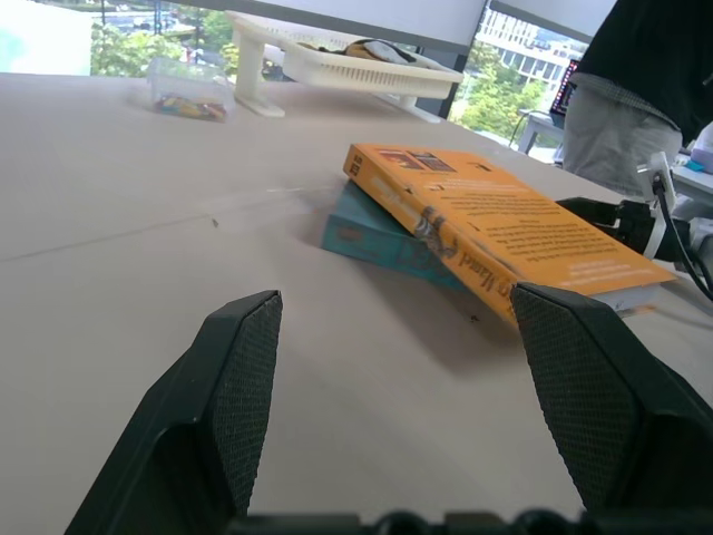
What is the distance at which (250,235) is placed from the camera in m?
0.31

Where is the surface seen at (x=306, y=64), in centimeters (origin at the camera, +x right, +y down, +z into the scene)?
(-6.6, -27.3, 57.8)

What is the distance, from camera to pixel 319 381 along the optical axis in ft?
0.71

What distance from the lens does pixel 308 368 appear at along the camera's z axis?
22.2 cm

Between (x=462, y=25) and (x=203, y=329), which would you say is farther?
(x=462, y=25)

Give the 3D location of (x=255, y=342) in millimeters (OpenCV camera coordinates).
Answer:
(-20, 14, 85)

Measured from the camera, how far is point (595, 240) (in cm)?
34.1

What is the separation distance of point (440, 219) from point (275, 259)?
0.11 m

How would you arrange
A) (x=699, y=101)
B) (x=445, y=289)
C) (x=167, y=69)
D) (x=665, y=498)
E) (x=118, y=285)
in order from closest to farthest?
(x=665, y=498), (x=118, y=285), (x=445, y=289), (x=167, y=69), (x=699, y=101)

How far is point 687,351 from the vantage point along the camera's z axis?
34.8cm

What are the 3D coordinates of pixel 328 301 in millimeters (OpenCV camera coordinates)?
(-18, 20, 271)

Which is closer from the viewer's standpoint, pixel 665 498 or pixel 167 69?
pixel 665 498

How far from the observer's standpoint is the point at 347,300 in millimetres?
277

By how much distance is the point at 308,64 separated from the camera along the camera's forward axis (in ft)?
1.90

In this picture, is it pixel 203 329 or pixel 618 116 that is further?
pixel 618 116

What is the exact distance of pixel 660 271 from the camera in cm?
32.9

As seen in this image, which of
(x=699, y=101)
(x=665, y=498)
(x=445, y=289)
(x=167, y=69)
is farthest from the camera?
(x=699, y=101)

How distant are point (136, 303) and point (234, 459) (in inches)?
7.24

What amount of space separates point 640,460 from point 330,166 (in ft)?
1.37

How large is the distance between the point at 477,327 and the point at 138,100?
0.42 m

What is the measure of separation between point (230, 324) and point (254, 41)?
0.61 metres

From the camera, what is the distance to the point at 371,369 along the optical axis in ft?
0.77

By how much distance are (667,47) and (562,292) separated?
1170 millimetres
